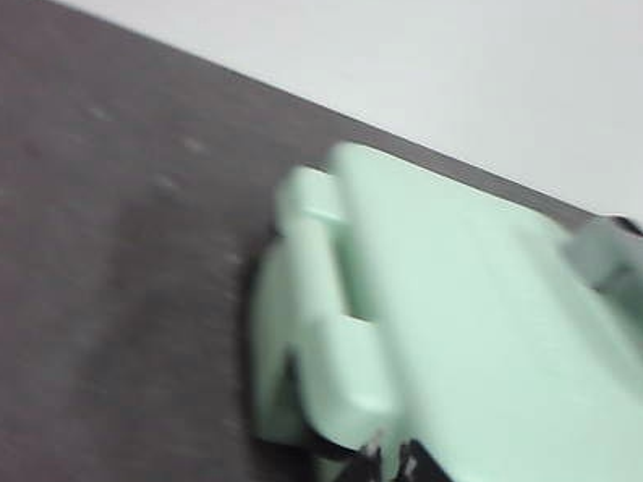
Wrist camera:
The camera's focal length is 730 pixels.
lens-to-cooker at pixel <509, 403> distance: 25.4 cm.
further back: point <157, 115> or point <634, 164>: Point <634, 164>.
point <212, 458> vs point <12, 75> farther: Point <12, 75>.
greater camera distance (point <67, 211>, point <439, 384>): Point <67, 211>.
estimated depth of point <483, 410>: 24.5 cm.
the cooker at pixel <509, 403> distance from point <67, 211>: 25.6 cm.
